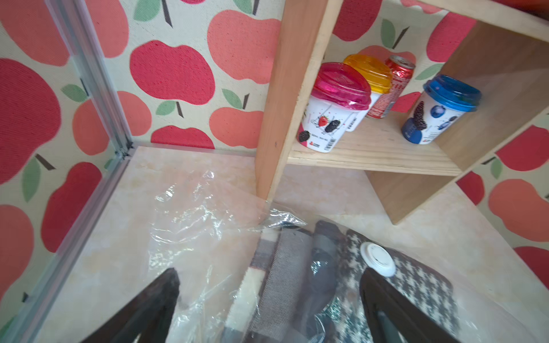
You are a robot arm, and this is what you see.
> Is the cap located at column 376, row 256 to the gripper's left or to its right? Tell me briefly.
Right.
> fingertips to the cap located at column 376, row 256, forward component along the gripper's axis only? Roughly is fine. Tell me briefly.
Estimated 140 millimeters.
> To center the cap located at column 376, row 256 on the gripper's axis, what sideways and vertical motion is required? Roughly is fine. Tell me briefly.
You'd move 156 millimeters to the right and 153 millimeters down.
